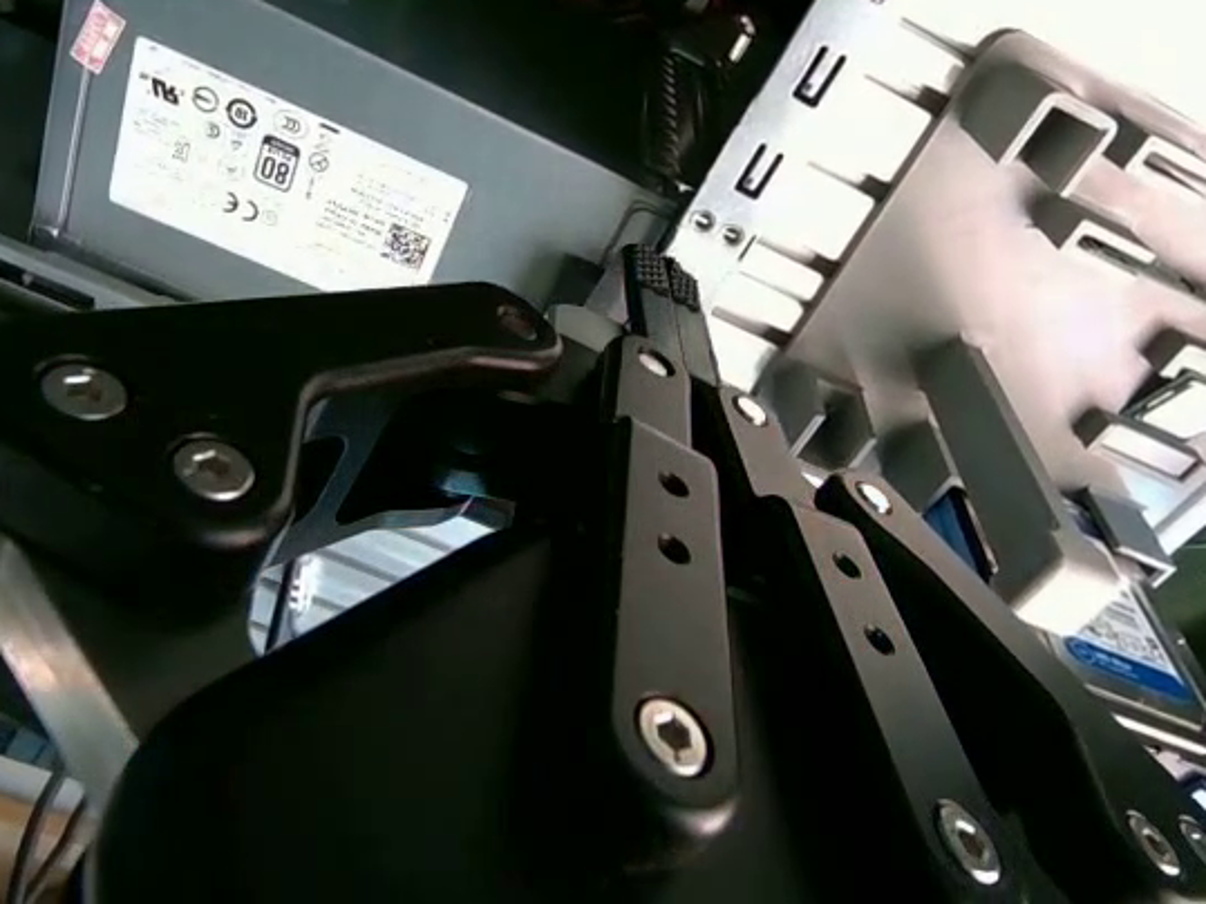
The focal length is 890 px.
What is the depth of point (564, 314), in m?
0.14
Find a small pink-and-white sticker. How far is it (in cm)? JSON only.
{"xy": [99, 32], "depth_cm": 18.9}
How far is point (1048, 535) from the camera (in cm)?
28.5
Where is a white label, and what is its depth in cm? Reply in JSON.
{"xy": [224, 162], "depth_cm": 20.4}
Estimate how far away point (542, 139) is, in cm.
19.7
